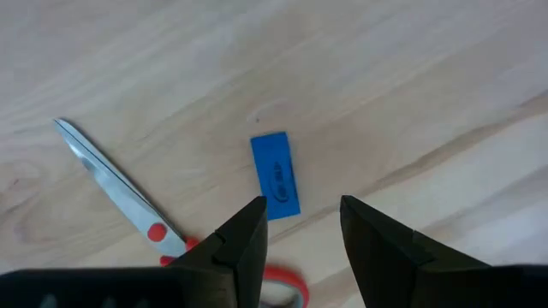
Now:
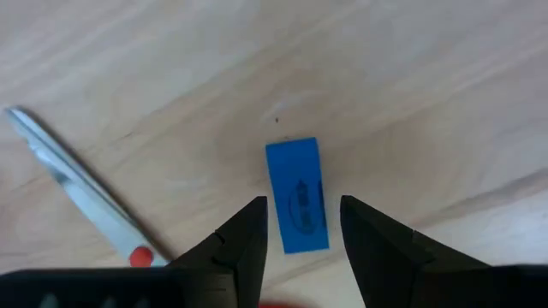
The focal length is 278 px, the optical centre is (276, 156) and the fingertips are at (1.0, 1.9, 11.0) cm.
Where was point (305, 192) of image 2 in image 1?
[280, 171]
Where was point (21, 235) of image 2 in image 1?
[55, 222]
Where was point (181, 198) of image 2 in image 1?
[187, 182]
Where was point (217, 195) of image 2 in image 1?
[214, 179]
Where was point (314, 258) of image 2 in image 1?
[290, 225]
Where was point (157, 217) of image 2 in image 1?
[169, 199]
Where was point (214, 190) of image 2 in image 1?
[211, 175]
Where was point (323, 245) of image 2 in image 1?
[296, 211]
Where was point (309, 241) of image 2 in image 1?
[285, 209]
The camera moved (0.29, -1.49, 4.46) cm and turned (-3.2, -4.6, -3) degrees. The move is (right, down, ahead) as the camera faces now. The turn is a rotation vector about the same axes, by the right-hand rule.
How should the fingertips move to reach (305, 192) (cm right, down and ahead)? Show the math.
Match in image 1: (280, 171)
Lens distortion: small
With the camera's turn undone = (280, 171) rotated by (3.2, 4.6, 3) degrees = (302, 156)
Parallax in y = 156 − 192 = -36 px
Pixels from centre = 156 − 156 = 0 px
Depth = (focal length × move down − pixels from centre × move ahead) ÷ parallax = (278 × (-1.49) − 0 × 4.46) ÷ (-36) = (-414.22 − 0) ÷ (-36) = -414.22 ÷ (-36) = 11.5 cm
Right of the camera = (x − centre x) × depth ÷ focal length = (305 − 276) × 11.5 ÷ 278 = 1.2 cm
Down from the camera = (y − centre y) × depth ÷ focal length = (192 − 156) × 11.5 ÷ 278 = 1.5 cm
From the fingertips = (right, down, depth) − fingertips = (1.2, 1.5, 11.5) − (1.0, 1.9, 11.0) = (0.2, -0.4, 0.5) cm
Would closing now pinch that exact spot? maybe
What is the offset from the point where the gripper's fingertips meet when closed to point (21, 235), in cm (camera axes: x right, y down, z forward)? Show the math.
Match in image 1: (55, 222)
Lens distortion: small
With the camera's turn undone = (55, 222) rotated by (3.2, 4.6, 3) degrees = (89, 192)
Parallax in x = 89 − 21 = 68 px
Pixels from centre = 89 − 276 = -187 px
Depth = (focal length × move right − pixels from centre × move ahead) ÷ parallax = (278 × 0.29 − (-187) × 4.46) ÷ 68 = (80.62 − (-834.02)) ÷ 68 = 914.64 ÷ 68 = 13.5 cm
Right of the camera = (x − centre x) × depth ÷ focal length = (21 − 276) × 13.5 ÷ 278 = -12.4 cm
Down from the camera = (y − centre y) × depth ÷ focal length = (235 − 156) × 13.5 ÷ 278 = 3.8 cm
From the fingertips = (right, down, depth) − fingertips = (-12.4, 3.8, 13.5) − (1.0, 1.9, 11.0) = (-13.4, 1.9, 2.5) cm
Would closing now pinch that exact spot? no
